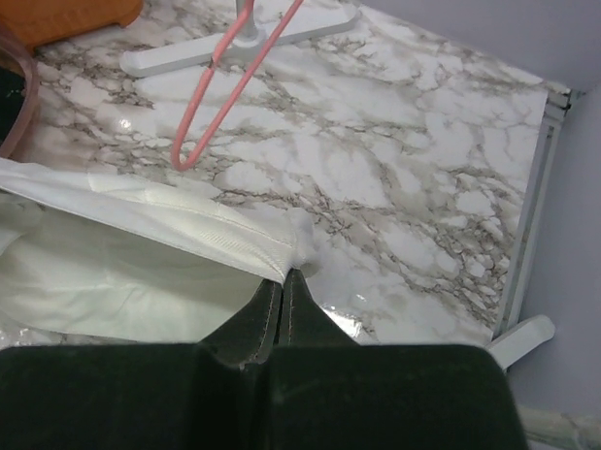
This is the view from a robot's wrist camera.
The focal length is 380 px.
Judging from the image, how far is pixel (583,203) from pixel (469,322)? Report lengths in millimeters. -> ~239 mm
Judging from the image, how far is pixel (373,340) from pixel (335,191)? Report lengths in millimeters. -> ~207 mm
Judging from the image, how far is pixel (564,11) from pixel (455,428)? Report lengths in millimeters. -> ~710 mm
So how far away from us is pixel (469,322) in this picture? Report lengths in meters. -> ~0.501 m
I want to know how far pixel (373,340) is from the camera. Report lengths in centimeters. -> ~48.3 cm
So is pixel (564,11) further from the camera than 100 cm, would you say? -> no
